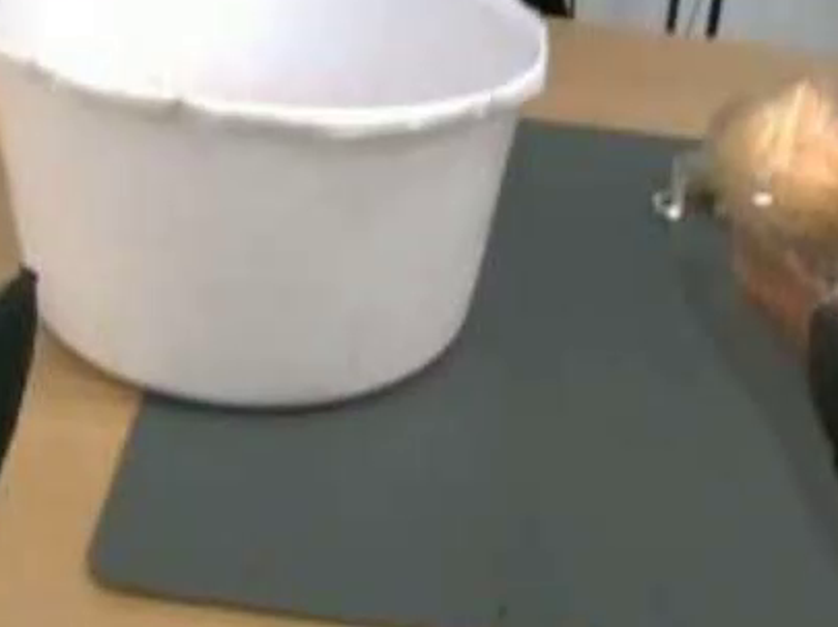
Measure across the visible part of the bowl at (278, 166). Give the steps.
Real size ≈ 18.6 cm
Opposite edges: (5, 166), (505, 166)
Size in pixels = 505 - 5 = 500 px
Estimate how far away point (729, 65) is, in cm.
79.3
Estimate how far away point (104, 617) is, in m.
0.30
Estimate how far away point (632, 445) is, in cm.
37.3
